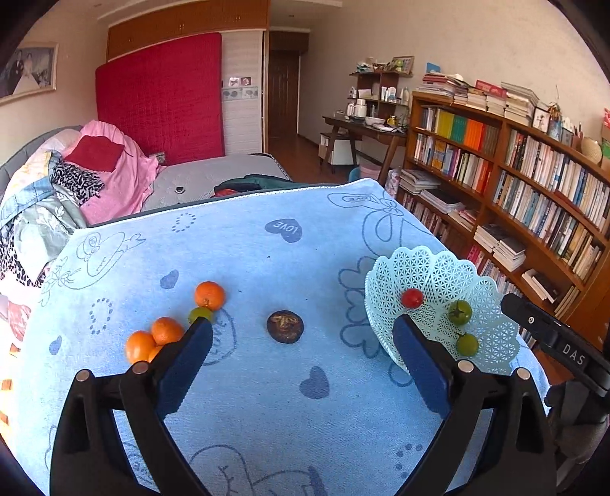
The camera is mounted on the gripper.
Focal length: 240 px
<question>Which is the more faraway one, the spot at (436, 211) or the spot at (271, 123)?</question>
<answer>the spot at (271, 123)</answer>
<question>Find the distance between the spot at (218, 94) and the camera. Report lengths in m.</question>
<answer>2.27 m</answer>
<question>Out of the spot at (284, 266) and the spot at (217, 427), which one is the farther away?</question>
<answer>the spot at (284, 266)</answer>
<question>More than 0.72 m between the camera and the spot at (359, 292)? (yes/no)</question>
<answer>no</answer>
